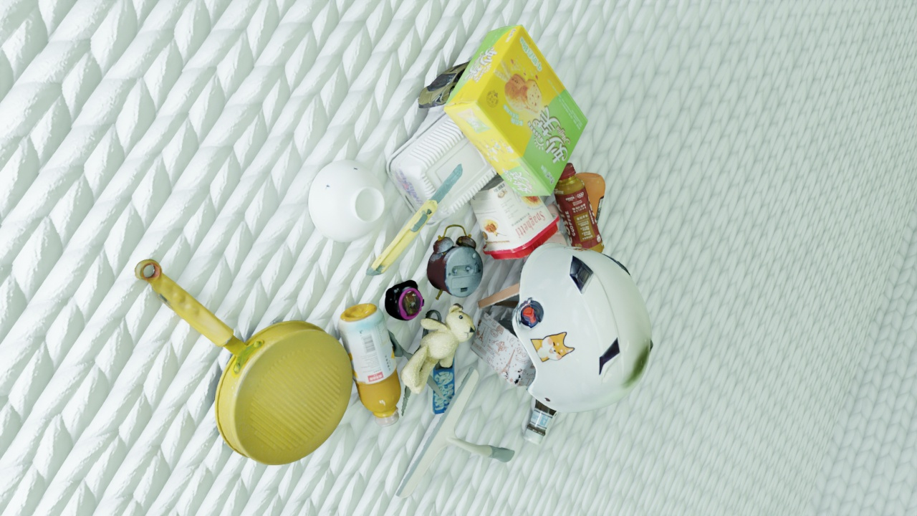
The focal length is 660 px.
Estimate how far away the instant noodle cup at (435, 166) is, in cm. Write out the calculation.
Edges: (406, 203), (474, 145)
True span ≈ 13.7 cm
Span in pixels = √((474 - 406)² + (203 - 145)²) = 89 px
Distance = focal length · true span / span in pixels = 660 · 13.7 / 89 = 101.6 cm
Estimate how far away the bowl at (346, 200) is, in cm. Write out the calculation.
Edges: (346, 159), (346, 242)
True span ≈ 11.6 cm
Span in pixels = 242 - 159 = 83 px
Distance = focal length · true span / span in pixels = 660 · 11.6 / 83 = 92.2 cm
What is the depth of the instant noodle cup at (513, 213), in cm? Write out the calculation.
Edges: (480, 189), (535, 249)
True span ≈ 13.4 cm
Span in pixels = √((535 - 480)² + (249 - 189)²) = 81 px
Distance = focal length · true span / span in pixels = 660 · 13.4 / 81 = 109.2 cm
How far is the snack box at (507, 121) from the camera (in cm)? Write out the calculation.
Edges: (471, 58), (564, 167)
True span ≈ 21.7 cm
Span in pixels = √((564 - 471)² + (167 - 58)²) = 143 px
Distance = focal length · true span / span in pixels = 660 · 21.7 / 143 = 100.2 cm
